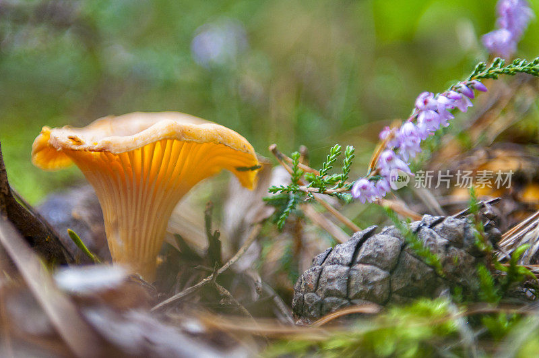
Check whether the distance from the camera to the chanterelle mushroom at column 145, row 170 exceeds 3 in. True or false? True
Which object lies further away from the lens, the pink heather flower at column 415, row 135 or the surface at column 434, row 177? The surface at column 434, row 177 is deeper.
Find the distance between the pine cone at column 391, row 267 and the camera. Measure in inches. Close to 3.5 in.
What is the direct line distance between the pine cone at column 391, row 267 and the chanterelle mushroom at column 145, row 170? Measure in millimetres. About 52 mm apart.
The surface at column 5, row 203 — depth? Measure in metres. Around 0.090 m.
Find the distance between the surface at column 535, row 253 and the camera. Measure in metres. Estimated at 0.096 m.
